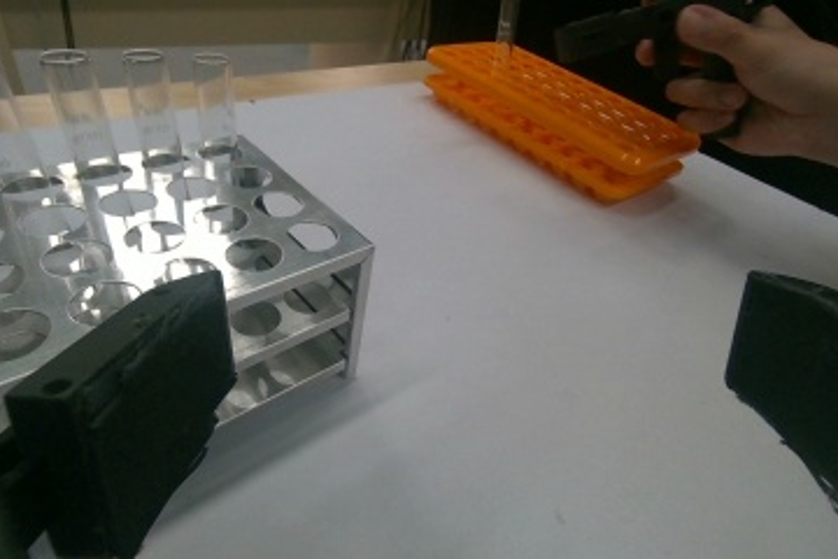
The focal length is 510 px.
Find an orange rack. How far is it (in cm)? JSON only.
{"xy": [587, 133], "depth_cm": 39.8}
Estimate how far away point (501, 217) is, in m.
0.364
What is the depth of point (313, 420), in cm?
20.9
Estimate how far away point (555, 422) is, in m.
0.233
